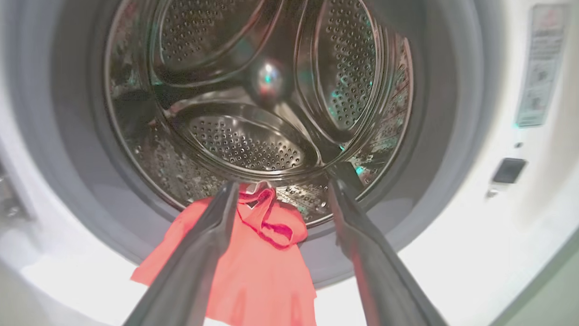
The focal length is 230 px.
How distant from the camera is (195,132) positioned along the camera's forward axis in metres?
0.531

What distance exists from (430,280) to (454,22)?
24.1 centimetres

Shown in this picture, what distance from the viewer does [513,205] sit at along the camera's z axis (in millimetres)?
197

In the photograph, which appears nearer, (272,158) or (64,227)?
(64,227)

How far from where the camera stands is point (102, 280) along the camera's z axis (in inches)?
9.21

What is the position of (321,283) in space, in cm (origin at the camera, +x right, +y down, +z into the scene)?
(3.3, 12.6, 24.5)

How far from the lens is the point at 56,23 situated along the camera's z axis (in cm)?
12.7

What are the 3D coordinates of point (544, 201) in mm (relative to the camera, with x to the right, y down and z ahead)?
(210, 32, 182)

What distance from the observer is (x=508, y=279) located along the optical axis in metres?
0.228

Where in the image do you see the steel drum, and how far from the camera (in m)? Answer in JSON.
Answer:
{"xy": [244, 142], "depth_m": 0.564}

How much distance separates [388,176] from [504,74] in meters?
0.120

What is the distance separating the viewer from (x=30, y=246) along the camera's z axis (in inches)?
8.08

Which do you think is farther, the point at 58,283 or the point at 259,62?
the point at 259,62

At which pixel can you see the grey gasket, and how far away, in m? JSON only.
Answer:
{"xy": [438, 137], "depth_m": 0.176}

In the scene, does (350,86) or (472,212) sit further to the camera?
(350,86)

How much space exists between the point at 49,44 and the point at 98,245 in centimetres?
17.1

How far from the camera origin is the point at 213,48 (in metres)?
0.455

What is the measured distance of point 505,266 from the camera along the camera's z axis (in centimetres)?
21.7

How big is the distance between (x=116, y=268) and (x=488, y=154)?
13.71 inches
